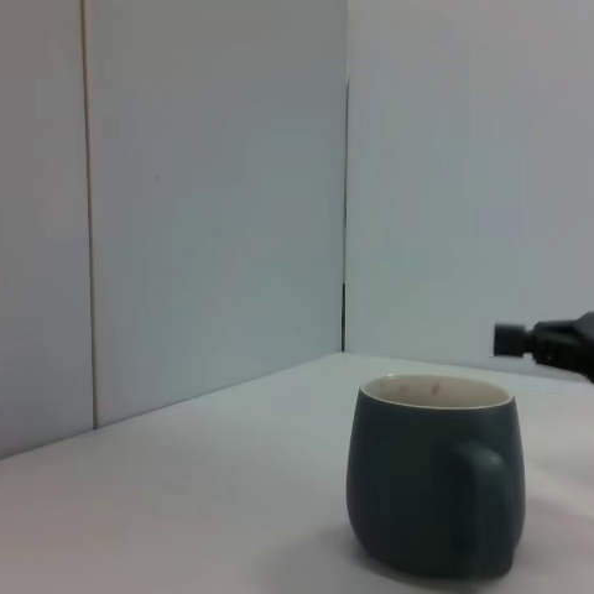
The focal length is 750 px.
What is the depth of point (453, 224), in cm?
84.3
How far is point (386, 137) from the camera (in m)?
0.88
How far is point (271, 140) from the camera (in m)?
0.79
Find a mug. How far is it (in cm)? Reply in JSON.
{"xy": [434, 458], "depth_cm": 37.4}
